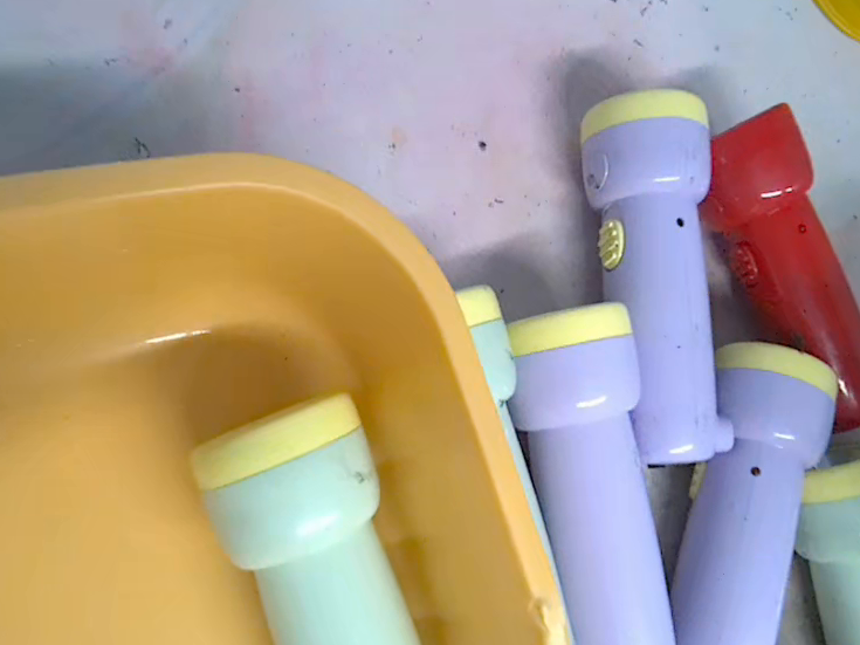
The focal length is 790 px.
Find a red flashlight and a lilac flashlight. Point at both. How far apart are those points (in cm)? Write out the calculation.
Red flashlight: pixel (762, 211), depth ≈ 29.9 cm
Lilac flashlight: pixel (777, 386), depth ≈ 27.8 cm
Difference in the image plane ≈ 6.1 cm
Depth difference = 29.9 - 27.8 = 2.1 cm
Distance = √(difference in the image plane² + depth difference²) = √(6.1² + 2.1²) = 6.5 cm
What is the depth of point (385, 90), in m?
0.275
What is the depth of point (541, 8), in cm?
31.0
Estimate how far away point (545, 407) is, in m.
0.247
